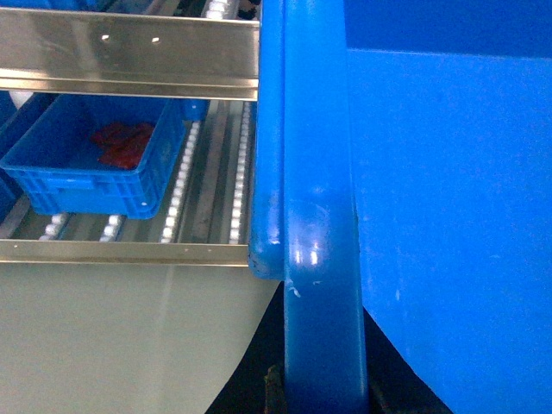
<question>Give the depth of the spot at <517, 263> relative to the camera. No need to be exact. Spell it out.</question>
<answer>Nine inches.</answer>
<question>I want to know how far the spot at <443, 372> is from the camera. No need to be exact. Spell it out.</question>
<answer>Eight inches.</answer>
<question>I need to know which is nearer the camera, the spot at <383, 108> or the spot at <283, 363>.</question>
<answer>The spot at <283, 363>.</answer>
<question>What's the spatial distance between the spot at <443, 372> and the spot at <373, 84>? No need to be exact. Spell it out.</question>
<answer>Eight inches.</answer>
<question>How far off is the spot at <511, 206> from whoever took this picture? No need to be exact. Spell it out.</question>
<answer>Ten inches.</answer>
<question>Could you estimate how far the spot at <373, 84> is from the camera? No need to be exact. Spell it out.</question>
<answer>Eleven inches.</answer>
